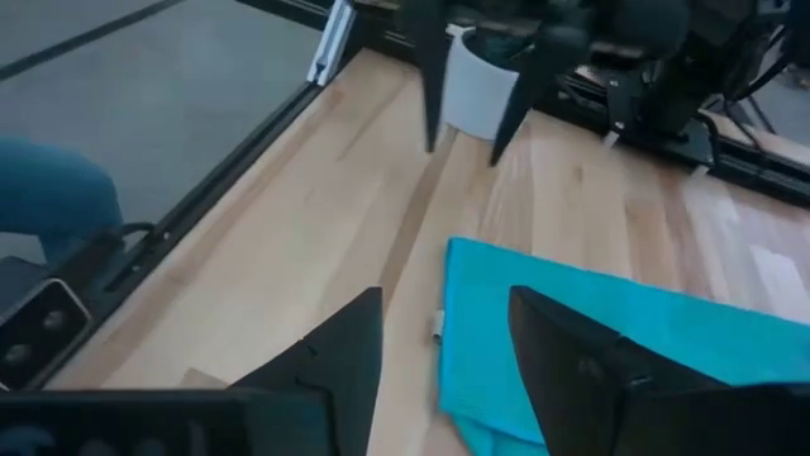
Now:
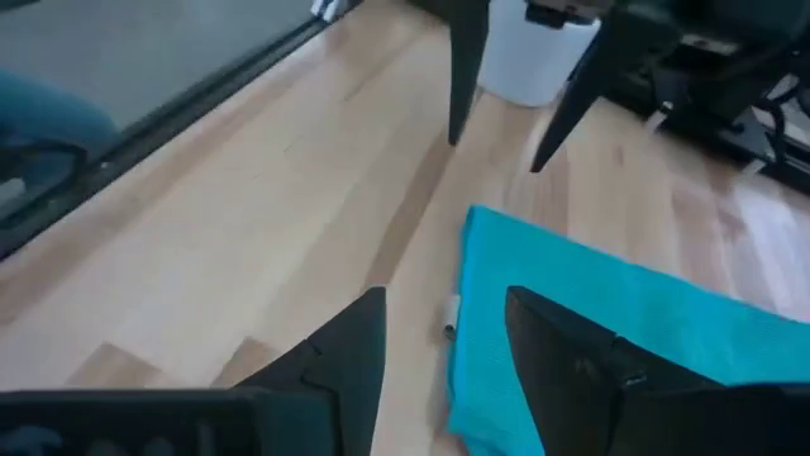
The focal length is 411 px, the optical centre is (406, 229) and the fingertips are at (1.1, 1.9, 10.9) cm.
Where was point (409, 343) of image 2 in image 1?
[407, 350]
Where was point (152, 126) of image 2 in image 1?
[197, 197]
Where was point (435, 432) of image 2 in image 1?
[430, 414]
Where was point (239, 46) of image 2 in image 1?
[254, 119]
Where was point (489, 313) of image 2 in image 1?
[468, 322]
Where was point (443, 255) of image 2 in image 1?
[430, 279]
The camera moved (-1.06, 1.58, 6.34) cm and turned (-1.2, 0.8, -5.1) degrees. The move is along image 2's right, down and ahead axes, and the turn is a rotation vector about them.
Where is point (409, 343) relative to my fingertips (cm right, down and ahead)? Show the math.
In image 1: (407, 350)
Lens distortion: small
Corrected for the turn = (407, 350) rotated by (1.2, -0.8, 5.1) degrees = (391, 340)
Parallax in x = 391 - 409 = -18 px
Pixels from centre = 391 - 406 = -15 px
Depth = (focal length * move right - pixels from centre * move ahead) / parallax = (411 * (-1.06) - (-15) * 6.34) / (-18) = (-435.66 - (-95.1)) / (-18) = -340.56 / (-18) = 18.9 cm
Right of the camera = (x - centre x) * depth / focal length = (409 - 406) * 18.9 / 411 = 0.1 cm
Down from the camera = (y - centre y) * depth / focal length = (343 - 229) * 18.9 / 411 = 5.2 cm
Offset = (right, down, depth) - fingertips = (0.1, 5.2, 18.9) - (1.1, 1.9, 10.9) = (-1.0, 3.3, 8.0) cm
Is that point where the fingertips would close? no
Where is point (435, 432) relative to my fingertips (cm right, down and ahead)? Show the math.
In image 1: (430, 414)
Lens distortion: small
Corrected for the turn = (430, 414) rotated by (1.2, -0.8, 5.1) degrees = (408, 405)
Parallax in x = 408 - 435 = -27 px
Pixels from centre = 408 - 406 = 2 px
Depth = (focal length * move right - pixels from centre * move ahead) / parallax = (411 * (-1.06) - 2 * 6.34) / (-27) = (-435.66 - 12.68) / (-27) = -448.34 / (-27) = 16.6 cm
Right of the camera = (x - centre x) * depth / focal length = (435 - 406) * 16.6 / 411 = 1.2 cm
Down from the camera = (y - centre y) * depth / focal length = (432 - 229) * 16.6 / 411 = 8.2 cm
Offset = (right, down, depth) - fingertips = (1.2, 8.2, 16.6) - (1.1, 1.9, 10.9) = (0.1, 6.3, 5.7) cm
Is that point where the fingertips would close? no
